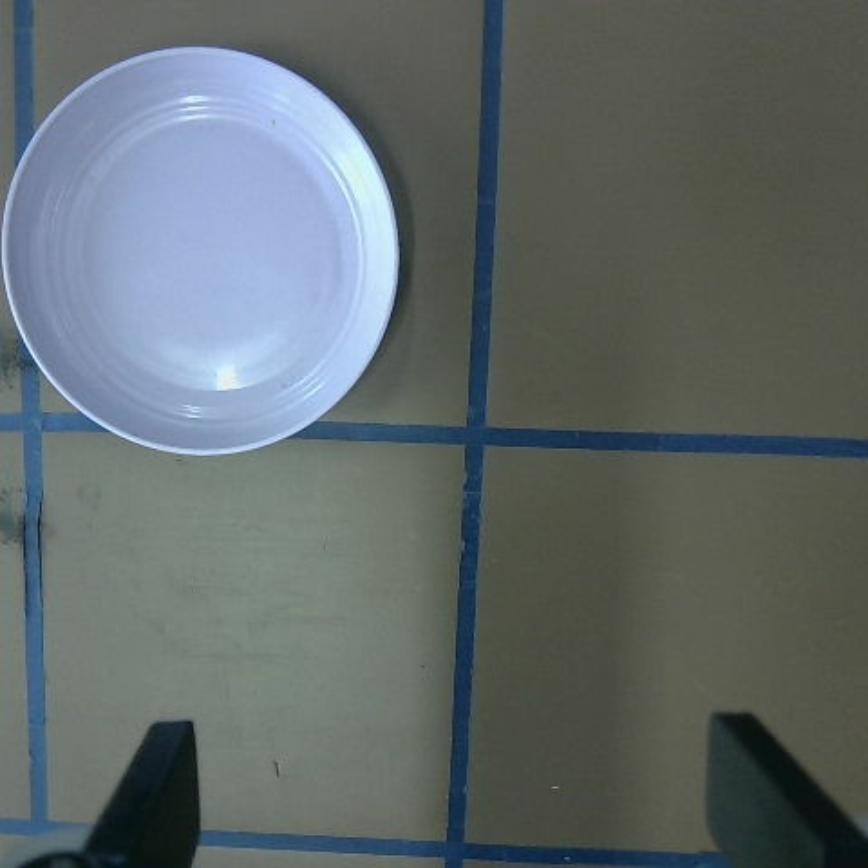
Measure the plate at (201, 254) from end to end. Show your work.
Physical size: about 19.8 cm
Endpoints: (199, 47), (199, 452)
Size in the image = 452 - 47 = 405 px
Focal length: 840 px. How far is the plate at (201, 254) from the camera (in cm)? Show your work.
Distance from the camera = focal length * physical size / size in the image = 840 * 19.8 / 405 = 41.1 cm
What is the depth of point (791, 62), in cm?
41.5
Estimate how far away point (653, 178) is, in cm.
42.4
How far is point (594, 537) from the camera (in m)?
0.448
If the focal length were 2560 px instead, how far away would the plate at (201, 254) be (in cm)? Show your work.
Distance from the camera = focal length * physical size / size in the image = 2560 * 19.8 / 405 = 125.2 cm
